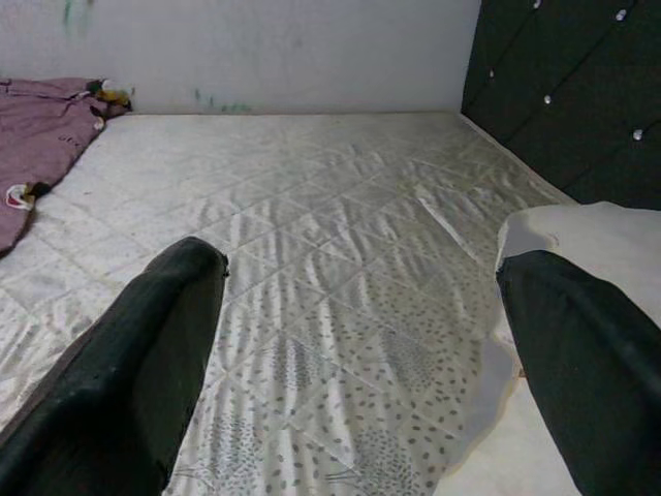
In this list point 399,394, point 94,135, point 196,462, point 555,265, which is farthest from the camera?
point 94,135

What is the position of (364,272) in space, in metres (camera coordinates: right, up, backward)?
(0.057, -0.045, -0.681)

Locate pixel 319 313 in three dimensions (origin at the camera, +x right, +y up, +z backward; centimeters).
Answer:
(-1.3, -9.8, -60.0)

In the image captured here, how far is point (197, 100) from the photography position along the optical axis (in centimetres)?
127.1

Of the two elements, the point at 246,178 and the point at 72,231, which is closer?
the point at 72,231

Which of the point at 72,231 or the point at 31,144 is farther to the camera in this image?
the point at 31,144

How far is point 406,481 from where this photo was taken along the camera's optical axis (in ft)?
1.354

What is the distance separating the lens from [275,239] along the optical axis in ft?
2.452

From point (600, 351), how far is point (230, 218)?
0.767m

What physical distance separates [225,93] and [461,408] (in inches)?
44.01

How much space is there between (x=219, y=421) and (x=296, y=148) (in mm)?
765

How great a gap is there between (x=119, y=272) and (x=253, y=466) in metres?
0.391

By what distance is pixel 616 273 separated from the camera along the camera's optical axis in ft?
1.448

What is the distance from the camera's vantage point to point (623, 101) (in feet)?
2.526

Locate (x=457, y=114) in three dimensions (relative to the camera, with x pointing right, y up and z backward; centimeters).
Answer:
(41.0, 41.7, -133.9)

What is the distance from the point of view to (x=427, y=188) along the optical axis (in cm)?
93.3

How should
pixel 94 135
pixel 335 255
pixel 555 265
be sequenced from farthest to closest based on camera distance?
pixel 94 135
pixel 335 255
pixel 555 265

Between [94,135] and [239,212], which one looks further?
[94,135]

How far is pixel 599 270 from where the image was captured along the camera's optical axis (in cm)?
45.2

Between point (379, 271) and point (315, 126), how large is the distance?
2.198 ft

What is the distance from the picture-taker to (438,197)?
2.955ft

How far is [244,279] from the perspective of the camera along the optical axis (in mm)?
653

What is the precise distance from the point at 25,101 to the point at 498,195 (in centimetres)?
123.3
